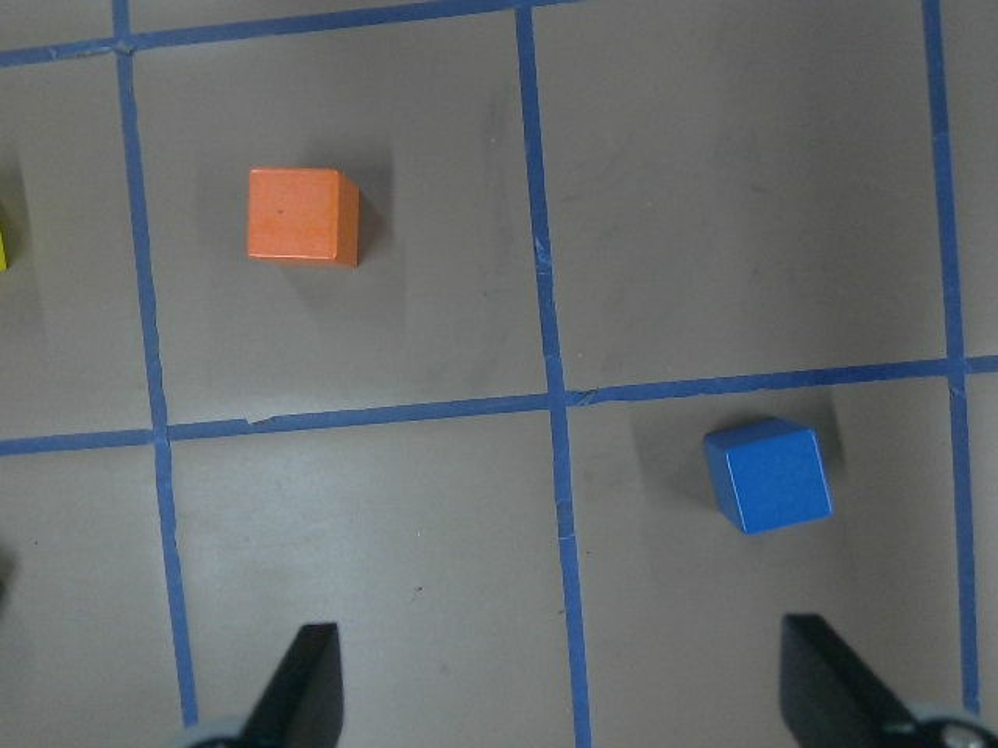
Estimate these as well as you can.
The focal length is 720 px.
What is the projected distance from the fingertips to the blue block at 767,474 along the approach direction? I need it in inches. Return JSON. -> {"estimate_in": 8.9}
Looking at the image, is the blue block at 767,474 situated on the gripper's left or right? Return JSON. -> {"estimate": "right"}
